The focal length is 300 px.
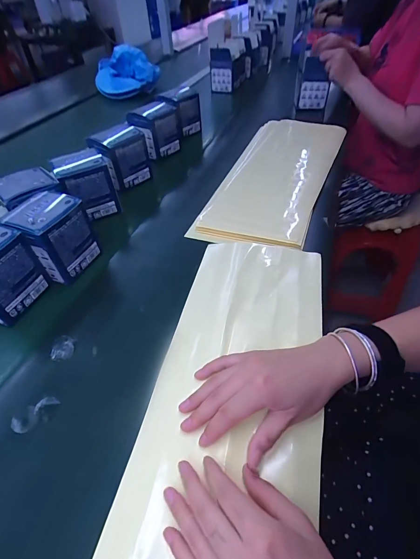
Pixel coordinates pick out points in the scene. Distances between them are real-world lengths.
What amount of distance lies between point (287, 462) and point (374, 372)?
0.363ft

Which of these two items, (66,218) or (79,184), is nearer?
(66,218)

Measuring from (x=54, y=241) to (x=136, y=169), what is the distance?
0.903 feet

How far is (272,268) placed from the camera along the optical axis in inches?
15.95

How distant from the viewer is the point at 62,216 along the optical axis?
37.7cm

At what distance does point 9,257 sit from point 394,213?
3.238 ft

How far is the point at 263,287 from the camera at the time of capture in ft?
1.305

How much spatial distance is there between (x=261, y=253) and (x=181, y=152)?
0.445 metres

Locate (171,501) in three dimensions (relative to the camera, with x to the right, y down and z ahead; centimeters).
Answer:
(-3.1, 17.5, 23.2)

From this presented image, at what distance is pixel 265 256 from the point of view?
1.339ft

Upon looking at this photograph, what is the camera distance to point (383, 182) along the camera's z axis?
2.848ft

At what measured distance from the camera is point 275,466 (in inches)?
9.77

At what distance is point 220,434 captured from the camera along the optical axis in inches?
10.25

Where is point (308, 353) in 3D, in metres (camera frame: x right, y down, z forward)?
(0.094, 0.071, 0.284)

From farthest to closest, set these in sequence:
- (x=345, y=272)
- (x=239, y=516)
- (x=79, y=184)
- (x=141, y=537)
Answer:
(x=345, y=272) > (x=79, y=184) > (x=141, y=537) > (x=239, y=516)

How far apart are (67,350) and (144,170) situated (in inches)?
15.64

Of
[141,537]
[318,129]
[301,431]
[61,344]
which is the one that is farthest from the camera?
[318,129]

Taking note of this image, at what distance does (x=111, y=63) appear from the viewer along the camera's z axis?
1056 mm

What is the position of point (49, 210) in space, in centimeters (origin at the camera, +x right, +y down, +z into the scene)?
(-20.5, -8.8, 37.8)

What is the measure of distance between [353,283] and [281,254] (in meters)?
1.152

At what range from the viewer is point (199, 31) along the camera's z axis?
1.783 metres

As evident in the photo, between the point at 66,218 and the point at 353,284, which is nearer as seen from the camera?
the point at 66,218
